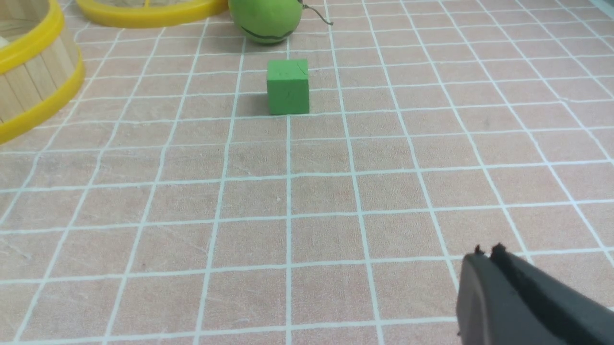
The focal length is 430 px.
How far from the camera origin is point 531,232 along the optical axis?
0.28 meters

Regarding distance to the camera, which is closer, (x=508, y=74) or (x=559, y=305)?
(x=559, y=305)

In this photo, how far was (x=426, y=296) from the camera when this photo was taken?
246 millimetres

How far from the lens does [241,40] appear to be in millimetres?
482

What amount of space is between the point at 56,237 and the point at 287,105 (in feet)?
0.65

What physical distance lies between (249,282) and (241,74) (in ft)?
0.79

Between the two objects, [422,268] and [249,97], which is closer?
[422,268]

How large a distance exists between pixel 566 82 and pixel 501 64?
61mm

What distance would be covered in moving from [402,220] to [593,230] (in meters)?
0.12

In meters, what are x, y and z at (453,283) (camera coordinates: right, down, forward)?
(0.079, 0.060, 0.252)

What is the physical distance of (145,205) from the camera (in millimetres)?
303

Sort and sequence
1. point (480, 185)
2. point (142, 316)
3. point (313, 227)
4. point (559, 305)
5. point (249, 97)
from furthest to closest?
point (249, 97), point (480, 185), point (313, 227), point (142, 316), point (559, 305)

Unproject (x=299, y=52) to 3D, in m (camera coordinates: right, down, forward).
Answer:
(-0.018, -0.135, 0.459)

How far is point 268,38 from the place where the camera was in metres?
0.46

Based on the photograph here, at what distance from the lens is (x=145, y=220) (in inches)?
11.52

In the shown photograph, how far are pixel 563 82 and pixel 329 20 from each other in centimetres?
25.8

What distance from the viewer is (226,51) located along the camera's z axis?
46.4 centimetres

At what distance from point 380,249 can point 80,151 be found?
0.25 meters

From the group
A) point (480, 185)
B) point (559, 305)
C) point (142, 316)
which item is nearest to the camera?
point (559, 305)

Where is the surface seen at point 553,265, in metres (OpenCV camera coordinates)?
(0.141, 0.051, 0.259)

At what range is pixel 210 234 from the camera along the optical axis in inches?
11.14

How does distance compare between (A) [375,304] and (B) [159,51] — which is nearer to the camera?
(A) [375,304]

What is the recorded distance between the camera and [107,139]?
357mm
